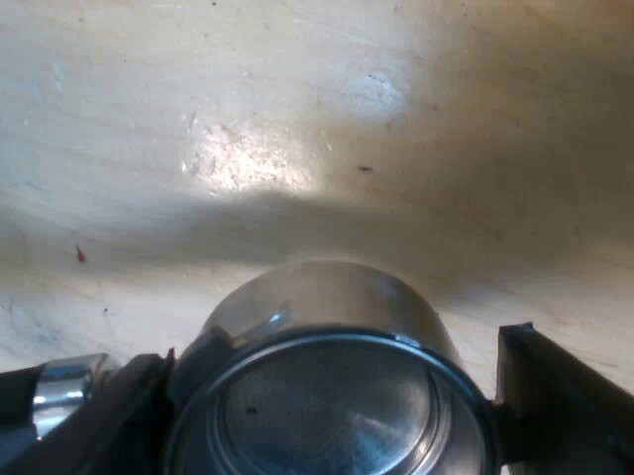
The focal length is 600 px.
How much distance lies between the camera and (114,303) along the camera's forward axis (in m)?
0.21

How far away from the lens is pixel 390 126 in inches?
6.71

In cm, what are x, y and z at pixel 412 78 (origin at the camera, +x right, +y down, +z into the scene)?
(2.3, -4.6, 16.5)

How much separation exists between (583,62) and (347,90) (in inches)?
2.41

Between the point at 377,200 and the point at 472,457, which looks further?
the point at 377,200

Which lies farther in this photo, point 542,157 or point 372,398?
point 542,157

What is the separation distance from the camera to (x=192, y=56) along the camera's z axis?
174 millimetres

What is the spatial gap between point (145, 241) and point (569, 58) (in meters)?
0.14

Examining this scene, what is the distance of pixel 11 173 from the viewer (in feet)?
0.66

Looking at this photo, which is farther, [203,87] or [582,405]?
[203,87]

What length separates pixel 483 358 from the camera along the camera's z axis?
19.2 centimetres

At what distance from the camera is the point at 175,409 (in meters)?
0.10

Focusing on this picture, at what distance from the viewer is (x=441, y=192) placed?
0.574ft

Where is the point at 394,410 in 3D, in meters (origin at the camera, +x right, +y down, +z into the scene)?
(0.015, 0.035, 0.131)

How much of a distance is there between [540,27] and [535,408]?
0.10 meters

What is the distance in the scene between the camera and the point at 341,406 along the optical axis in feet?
0.43

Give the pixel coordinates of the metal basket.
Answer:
(327, 317)

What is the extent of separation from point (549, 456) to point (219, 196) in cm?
12.5
